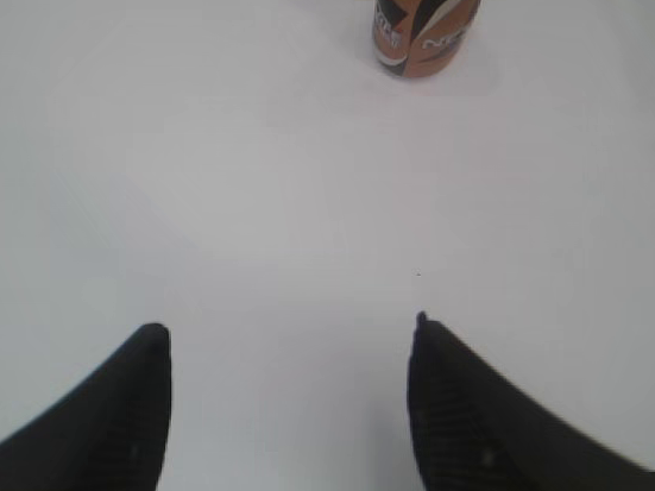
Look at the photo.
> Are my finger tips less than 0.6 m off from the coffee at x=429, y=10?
Yes.
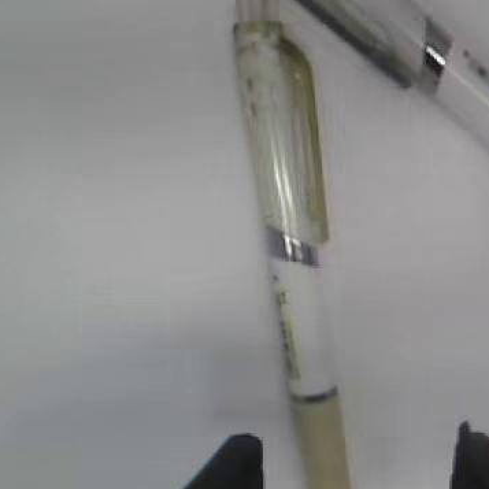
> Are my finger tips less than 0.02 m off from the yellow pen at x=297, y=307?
No.
